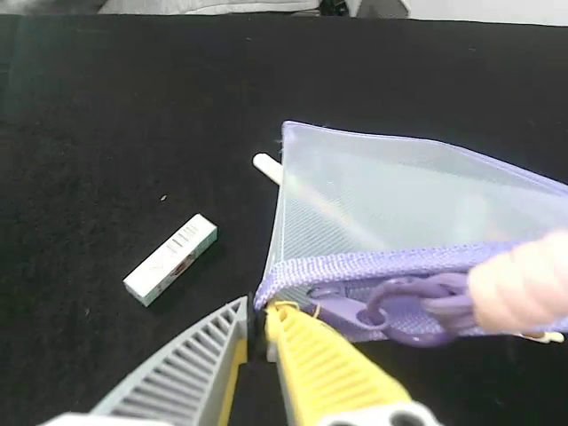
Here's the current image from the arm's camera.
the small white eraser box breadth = 21 mm
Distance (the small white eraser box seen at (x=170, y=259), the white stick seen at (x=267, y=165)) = 99 mm
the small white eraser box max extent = 59 mm
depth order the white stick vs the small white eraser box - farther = the white stick
